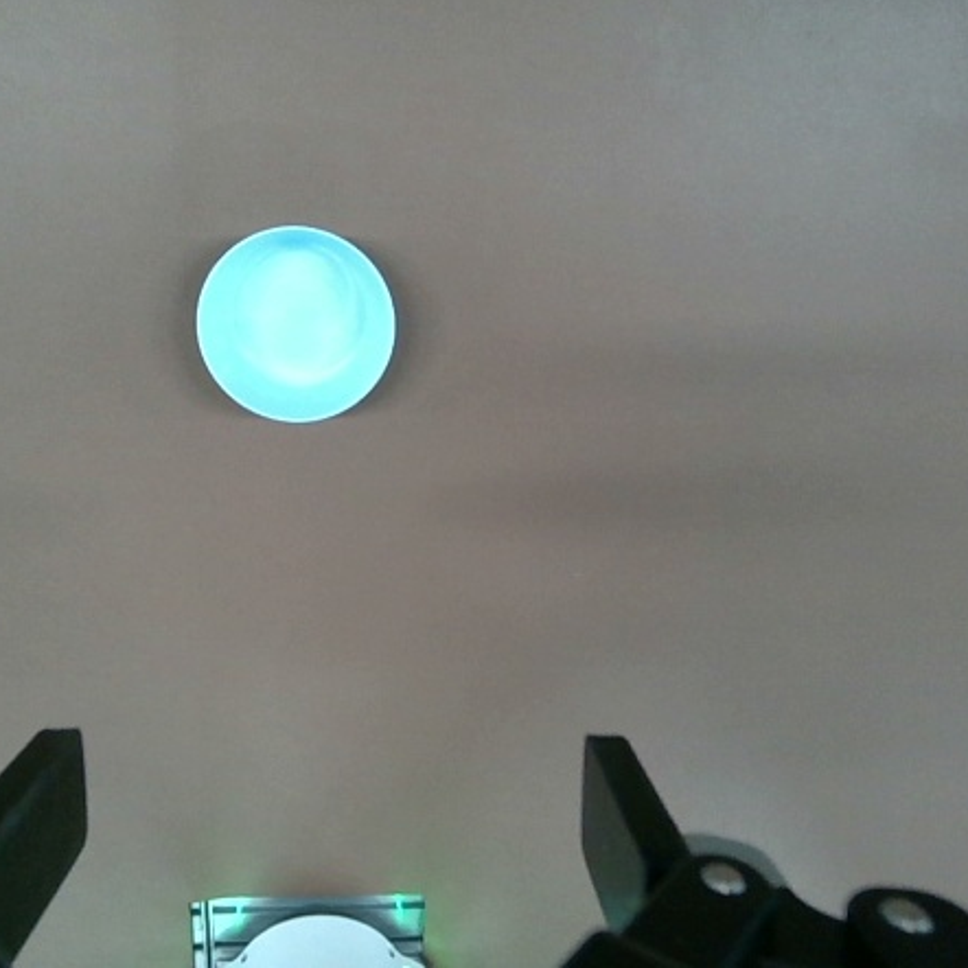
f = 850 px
(1) hand lined up w/ the light blue bowl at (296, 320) to within 4.3cm?
A) Yes
B) No
Solution: B
(2) How far must you still advance to be level with the light blue bowl?
A) 29cm
B) 41cm
Solution: B
